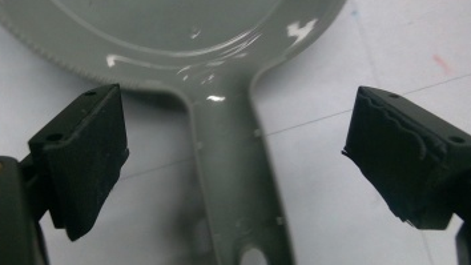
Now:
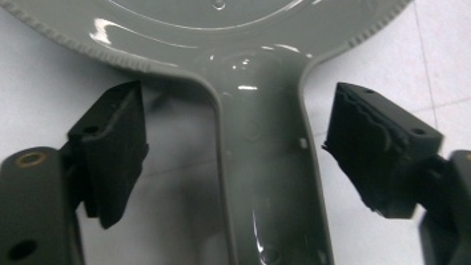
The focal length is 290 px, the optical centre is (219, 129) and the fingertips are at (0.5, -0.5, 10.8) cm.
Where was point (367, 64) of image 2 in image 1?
[322, 69]
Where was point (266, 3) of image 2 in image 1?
[232, 28]
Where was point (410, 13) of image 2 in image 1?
[353, 25]
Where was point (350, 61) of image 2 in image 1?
[305, 68]
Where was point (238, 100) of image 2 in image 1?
[207, 108]
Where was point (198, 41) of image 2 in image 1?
[178, 63]
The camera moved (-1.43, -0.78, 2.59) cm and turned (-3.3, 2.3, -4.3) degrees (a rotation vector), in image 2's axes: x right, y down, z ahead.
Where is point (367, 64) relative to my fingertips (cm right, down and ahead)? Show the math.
Same point in image 1: (322, 69)
Lens distortion: small
Corrected for the turn = (322, 69) rotated by (3.3, -2.3, 4.3) degrees = (315, 60)
Parallax in x = 315 - 367 = -52 px
Pixels from centre = 315 - 219 = 96 px
Depth = (focal length * move right - pixels from centre * move ahead) / parallax = (290 * (-1.43) - 96 * 2.59) / (-52) = (-414.7 - 248.64) / (-52) = -663.34 / (-52) = 12.8 cm
Right of the camera = (x - centre x) * depth / focal length = (367 - 219) * 12.8 / 290 = 6.5 cm
Down from the camera = (y - centre y) * depth / focal length = (64 - 129) * 12.8 / 290 = -2.9 cm
From the fingertips = (right, down, depth) - fingertips = (6.5, -2.9, 12.8) - (0.5, -0.5, 10.8) = (6.0, -2.4, 2.0) cm
Is that point where the fingertips would close? no
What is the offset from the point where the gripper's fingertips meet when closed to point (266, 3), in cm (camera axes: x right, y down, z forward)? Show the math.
Same point in image 1: (232, 28)
Lens distortion: small
Corrected for the turn = (232, 28) rotated by (3.3, -2.3, 4.3) degrees = (229, 10)
Parallax in x = 229 - 266 = -37 px
Pixels from centre = 229 - 219 = 10 px
Depth = (focal length * move right - pixels from centre * move ahead) / parallax = (290 * (-1.43) - 10 * 2.59) / (-37) = (-414.7 - 25.9) / (-37) = -440.6 / (-37) = 11.9 cm
Right of the camera = (x - centre x) * depth / focal length = (266 - 219) * 11.9 / 290 = 1.9 cm
Down from the camera = (y - centre y) * depth / focal length = (3 - 129) * 11.9 / 290 = -5.2 cm
From the fingertips = (right, down, depth) - fingertips = (1.9, -5.2, 11.9) - (0.5, -0.5, 10.8) = (1.4, -4.7, 1.1) cm
Is that point where the fingertips would close? no
